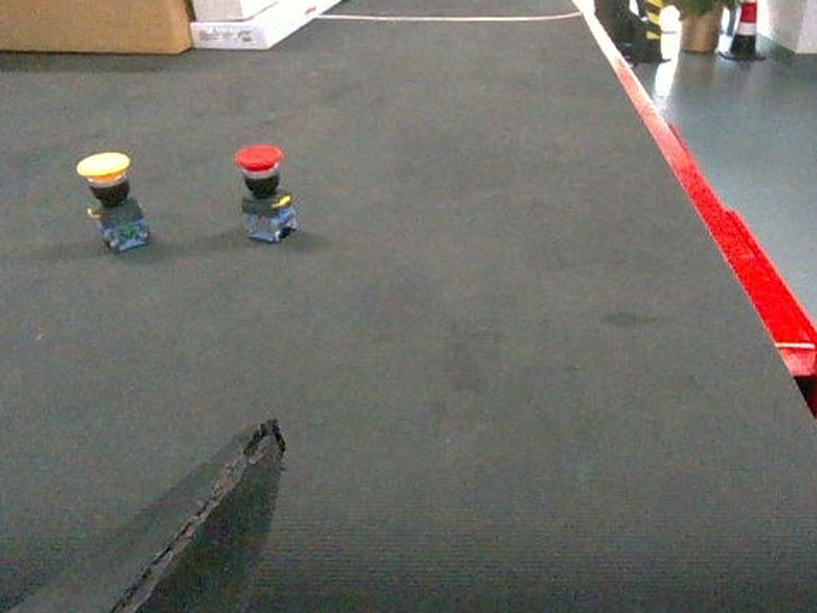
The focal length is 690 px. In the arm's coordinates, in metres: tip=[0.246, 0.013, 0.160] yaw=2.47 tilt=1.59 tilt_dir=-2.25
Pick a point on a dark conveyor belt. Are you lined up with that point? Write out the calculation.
Dark conveyor belt: at (505, 347)
Spot straight below the gripper: below the picture
Gap right in the picture ≈ -0.002 m
Gap up in the picture ≈ 0.321 m
Picture right, in the arm's axes = (cos(yaw), sin(yaw)) = (cos(2.47), sin(2.47)) = (-0.783, 0.622)
Picture up, in the arm's axes = (-sin(yaw), cos(yaw)) = (-0.622, -0.783)
Move = gap right × picture right + gap up × picture up = -0.002 × (-0.783, 0.622) + 0.321 × (-0.622, -0.783) = (-0.198, -0.253) m
Goal = tip + move = (0.246, 0.013) + (-0.198, -0.253) = (0.048, -0.240) m
Distance to move = √((-0.198)² + (-0.253)²) = 0.321 m
Lined up (within 0.02 m)? 0.321 ≥ 0.02, so no
